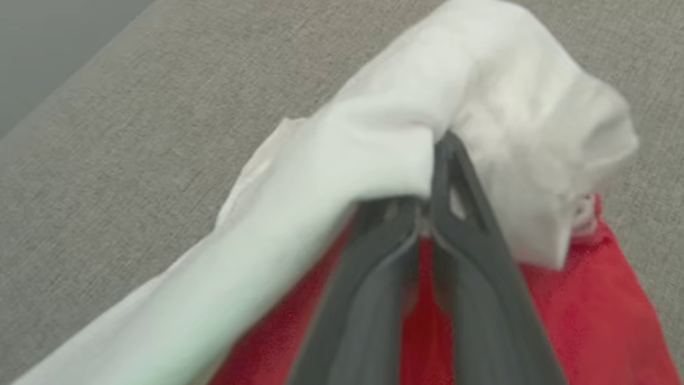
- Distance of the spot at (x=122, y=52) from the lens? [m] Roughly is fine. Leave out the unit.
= 0.30
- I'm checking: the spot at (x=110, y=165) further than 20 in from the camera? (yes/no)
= No
